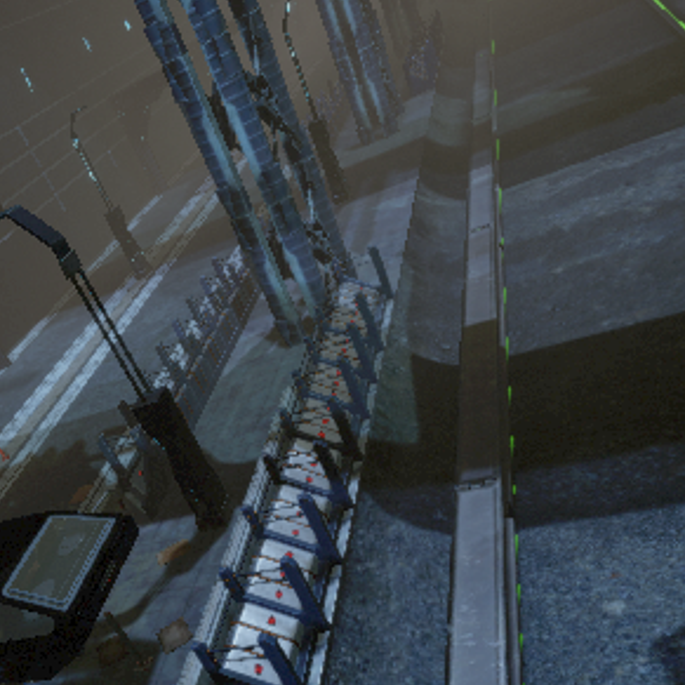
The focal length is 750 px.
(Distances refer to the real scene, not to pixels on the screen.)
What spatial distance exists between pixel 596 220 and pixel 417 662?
13288mm

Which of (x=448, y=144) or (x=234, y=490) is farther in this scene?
(x=448, y=144)

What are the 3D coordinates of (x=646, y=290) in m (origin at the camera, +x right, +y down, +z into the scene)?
(5.64, -0.77, 16.07)

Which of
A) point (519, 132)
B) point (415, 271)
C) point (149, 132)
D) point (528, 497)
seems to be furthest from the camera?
point (149, 132)

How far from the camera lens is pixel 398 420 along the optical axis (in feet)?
45.7

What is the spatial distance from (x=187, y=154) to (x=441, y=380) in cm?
3471

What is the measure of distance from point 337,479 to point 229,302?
9155mm

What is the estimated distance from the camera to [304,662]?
27.9 ft

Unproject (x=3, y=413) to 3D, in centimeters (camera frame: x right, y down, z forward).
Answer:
(-994, 201, 2092)

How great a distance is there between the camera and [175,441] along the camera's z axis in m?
11.2

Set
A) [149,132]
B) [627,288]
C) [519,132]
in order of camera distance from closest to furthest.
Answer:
[627,288] → [519,132] → [149,132]

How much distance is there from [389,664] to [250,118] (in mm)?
10296

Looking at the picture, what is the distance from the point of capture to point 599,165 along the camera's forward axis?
22762 millimetres

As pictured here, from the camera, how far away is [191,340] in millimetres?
16573

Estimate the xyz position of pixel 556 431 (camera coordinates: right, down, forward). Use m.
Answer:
(3.42, 1.58, 13.04)

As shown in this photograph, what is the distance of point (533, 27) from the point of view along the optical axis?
42.1m

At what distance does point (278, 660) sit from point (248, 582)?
1790 mm

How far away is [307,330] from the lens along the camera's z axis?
58.1ft

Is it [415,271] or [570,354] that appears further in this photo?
[415,271]

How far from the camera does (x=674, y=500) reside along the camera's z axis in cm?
1081

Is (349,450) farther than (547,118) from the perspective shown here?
No

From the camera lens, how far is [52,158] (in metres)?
32.3

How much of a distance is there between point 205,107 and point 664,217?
10.2 metres
